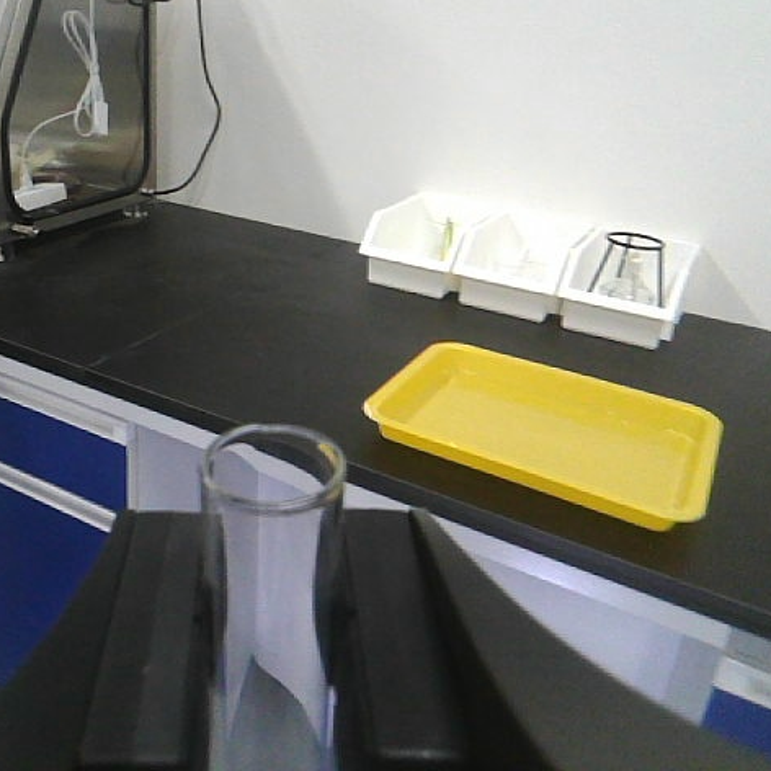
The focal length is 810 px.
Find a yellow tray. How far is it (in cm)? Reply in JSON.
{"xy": [629, 453], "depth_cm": 88.9}
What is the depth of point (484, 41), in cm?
136.2
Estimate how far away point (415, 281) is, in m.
1.329
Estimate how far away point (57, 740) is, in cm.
7.4
